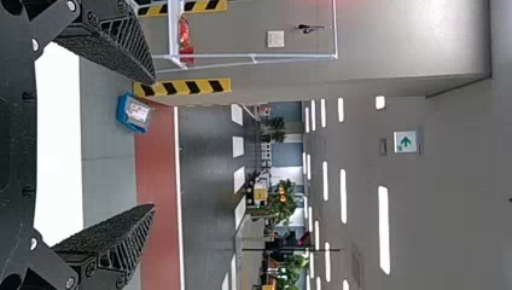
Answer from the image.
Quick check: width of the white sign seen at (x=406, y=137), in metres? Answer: Best guess: 0.226 m.
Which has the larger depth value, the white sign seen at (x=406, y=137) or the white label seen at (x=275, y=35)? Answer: That's the white sign.
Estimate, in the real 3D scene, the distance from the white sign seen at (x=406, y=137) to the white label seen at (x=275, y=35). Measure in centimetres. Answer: Roughly 184.0 cm.
